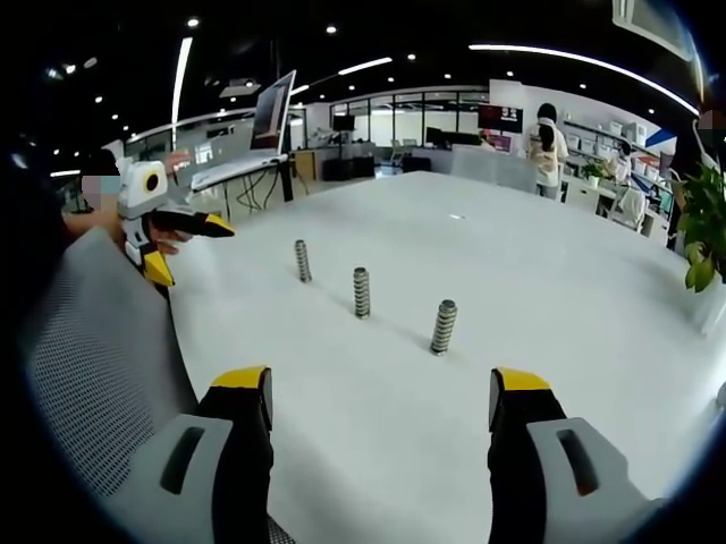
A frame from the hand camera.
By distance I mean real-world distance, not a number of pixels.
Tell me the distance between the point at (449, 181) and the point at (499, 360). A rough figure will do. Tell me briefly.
937 millimetres
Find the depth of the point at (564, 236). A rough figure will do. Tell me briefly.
I'd say 464 millimetres.
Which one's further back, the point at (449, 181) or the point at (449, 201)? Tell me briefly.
the point at (449, 181)
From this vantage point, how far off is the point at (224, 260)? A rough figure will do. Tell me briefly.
388 millimetres from the camera.
